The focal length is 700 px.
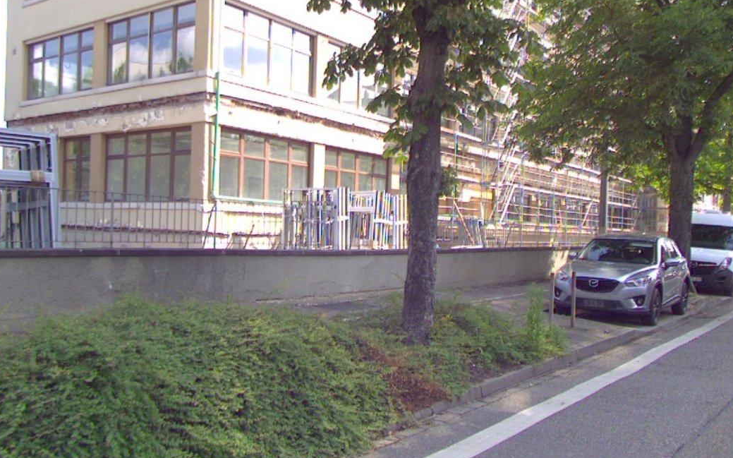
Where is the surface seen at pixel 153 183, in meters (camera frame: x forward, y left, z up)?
(28.35, 8.88, 1.84)

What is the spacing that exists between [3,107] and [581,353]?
27989mm

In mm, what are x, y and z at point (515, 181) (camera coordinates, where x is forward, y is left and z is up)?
(44685, -9127, 2833)

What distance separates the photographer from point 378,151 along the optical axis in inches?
324

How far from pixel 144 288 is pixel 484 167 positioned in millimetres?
32397

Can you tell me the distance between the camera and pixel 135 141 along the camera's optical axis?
2745cm

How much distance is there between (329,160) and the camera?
32702mm

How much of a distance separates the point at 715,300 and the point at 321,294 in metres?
10.8

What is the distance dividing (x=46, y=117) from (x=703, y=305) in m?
24.2

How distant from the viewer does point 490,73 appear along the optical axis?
8.66 meters

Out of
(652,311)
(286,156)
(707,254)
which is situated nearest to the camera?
(652,311)

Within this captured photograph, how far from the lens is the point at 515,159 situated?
4401 centimetres

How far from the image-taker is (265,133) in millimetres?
25298

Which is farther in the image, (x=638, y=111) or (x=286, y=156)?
(x=286, y=156)

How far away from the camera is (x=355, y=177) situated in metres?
30.2

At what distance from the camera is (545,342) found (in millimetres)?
9548

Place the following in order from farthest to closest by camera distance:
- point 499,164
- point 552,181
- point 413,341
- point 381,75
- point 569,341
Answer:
point 552,181, point 499,164, point 569,341, point 381,75, point 413,341

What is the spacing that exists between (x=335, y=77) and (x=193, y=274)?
147 inches

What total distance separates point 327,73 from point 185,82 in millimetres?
15766

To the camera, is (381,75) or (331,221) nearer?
(381,75)

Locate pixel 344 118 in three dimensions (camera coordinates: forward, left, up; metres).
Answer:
(28.91, 0.94, 4.41)

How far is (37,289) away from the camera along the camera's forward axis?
820 centimetres
